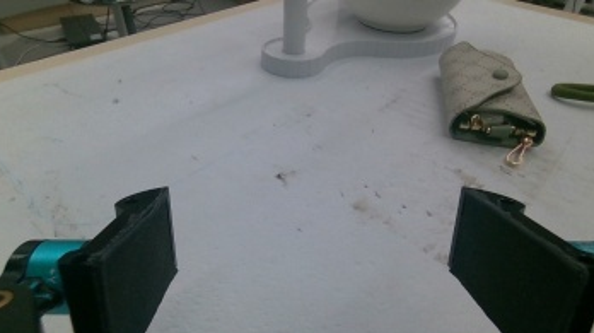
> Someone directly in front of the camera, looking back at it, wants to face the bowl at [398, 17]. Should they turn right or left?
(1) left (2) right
(1) left
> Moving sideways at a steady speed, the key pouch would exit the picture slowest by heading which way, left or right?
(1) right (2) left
(2) left
